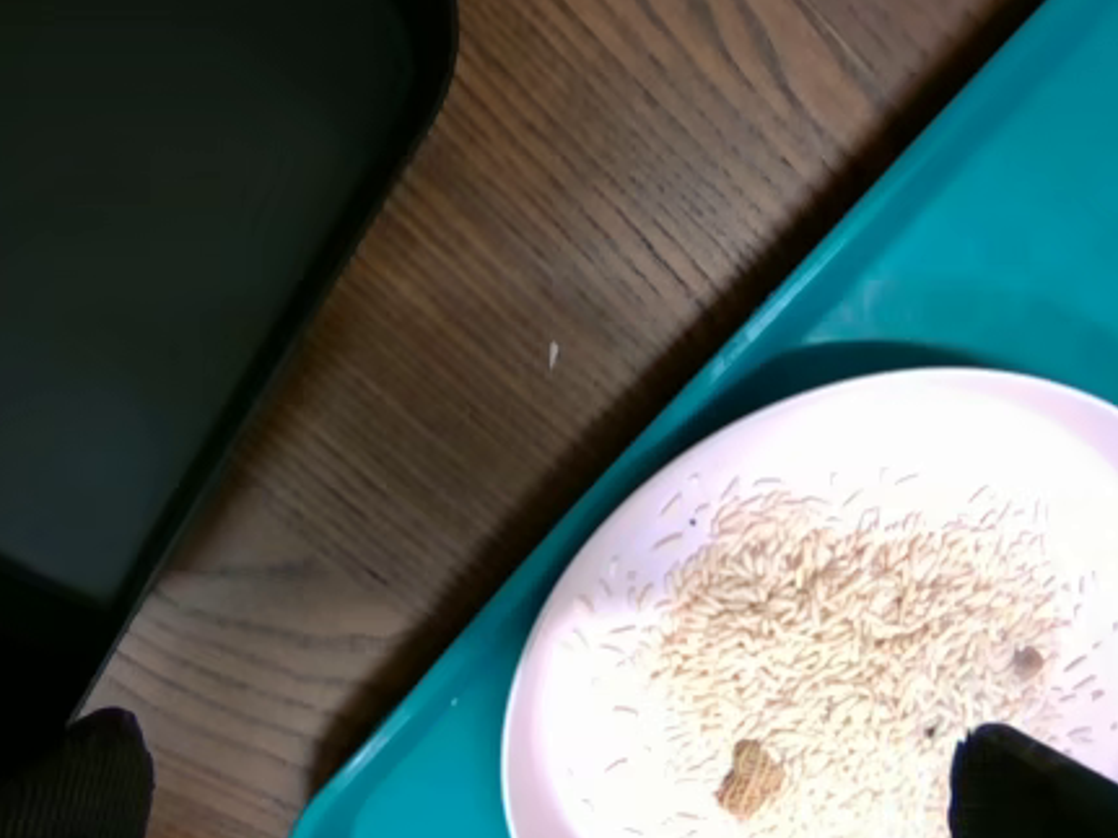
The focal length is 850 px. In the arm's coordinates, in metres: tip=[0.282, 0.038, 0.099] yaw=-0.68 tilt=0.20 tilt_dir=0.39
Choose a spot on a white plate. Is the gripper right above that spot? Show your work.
White plate: pixel (953, 429)
Spot straight below the gripper: (508, 473)
Error right in the image ≈ 0.102 m
Error up in the image ≈ 0.012 m
Image right, in the arm's axes = (cos(yaw), sin(yaw)) = (cos(-0.68), sin(-0.68)) = (0.778, -0.629)
Image up, in the arm's axes = (-sin(yaw), cos(yaw)) = (0.629, 0.778)
Move = error right * image right + error up * image up = 0.102 * (0.778, -0.629) + 0.012 * (0.629, 0.778) = (0.087, -0.055) m
Goal = tip + move = (0.282, 0.038) + (0.087, -0.055) = (0.369, -0.017) m
Length of the move = sqrt(0.087^2 + (-0.055)^2) = 0.103 m
Lined up (within 0.02 m)? 0.103 >= 0.02, so no
